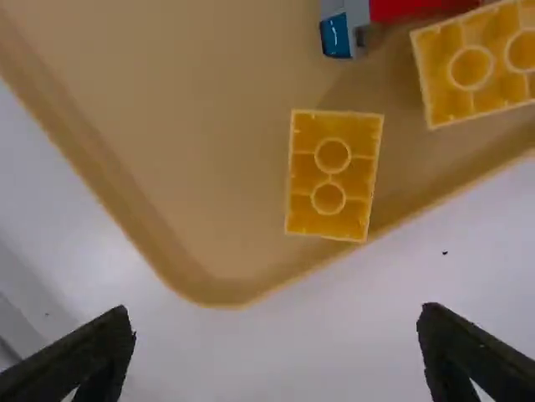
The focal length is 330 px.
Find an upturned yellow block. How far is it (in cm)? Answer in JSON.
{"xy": [331, 176], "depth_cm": 12.6}
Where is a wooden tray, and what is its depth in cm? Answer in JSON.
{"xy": [224, 293], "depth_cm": 17.1}
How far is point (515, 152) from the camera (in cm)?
12.4
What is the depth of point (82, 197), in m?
0.17
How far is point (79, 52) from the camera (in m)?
0.15
